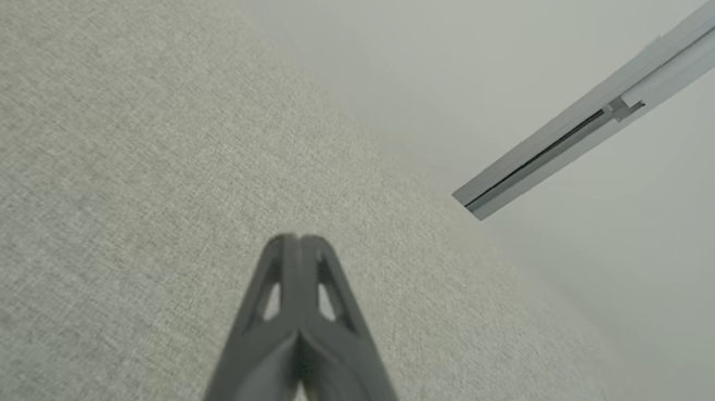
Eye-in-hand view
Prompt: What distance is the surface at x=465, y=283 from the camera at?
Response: 347 mm

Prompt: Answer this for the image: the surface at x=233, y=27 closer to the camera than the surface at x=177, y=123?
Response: nope

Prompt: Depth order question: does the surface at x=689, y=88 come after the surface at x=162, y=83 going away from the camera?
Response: yep

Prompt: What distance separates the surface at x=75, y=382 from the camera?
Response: 142 mm

